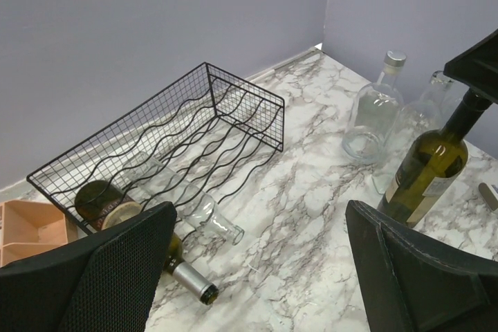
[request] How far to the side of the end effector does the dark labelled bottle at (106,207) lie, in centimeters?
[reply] Close to 26.1 cm to the left.
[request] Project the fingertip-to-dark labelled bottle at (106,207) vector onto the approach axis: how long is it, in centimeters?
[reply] About 18.2 cm, forward only.
